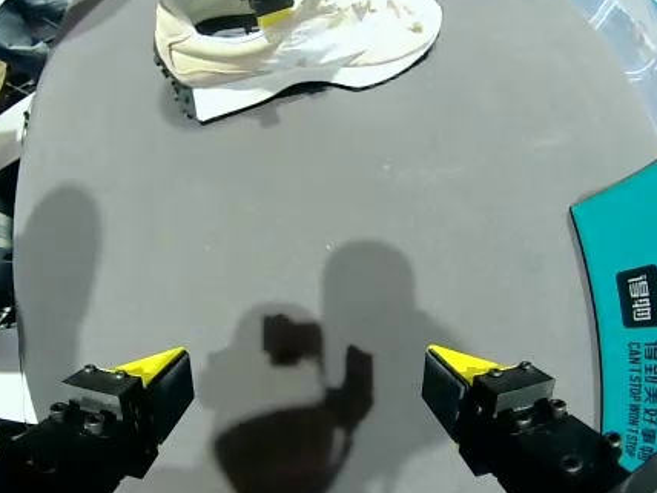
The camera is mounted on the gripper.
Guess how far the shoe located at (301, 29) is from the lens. The camera is 21.5 cm from the shoe located at (301, 29).
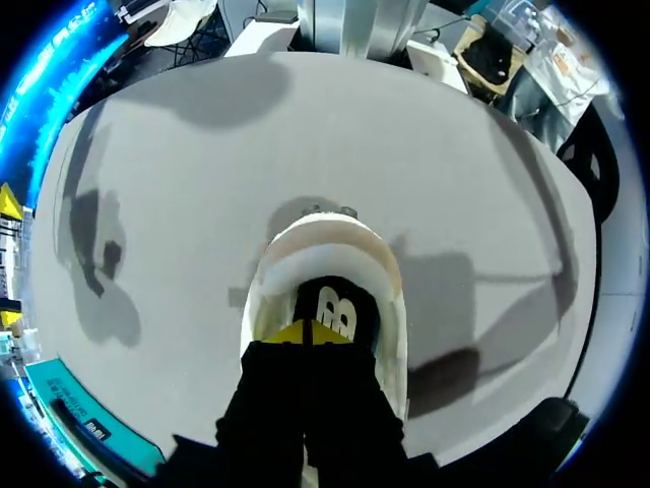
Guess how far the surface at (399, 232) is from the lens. The camera is 18.0 cm from the surface at (399, 232).
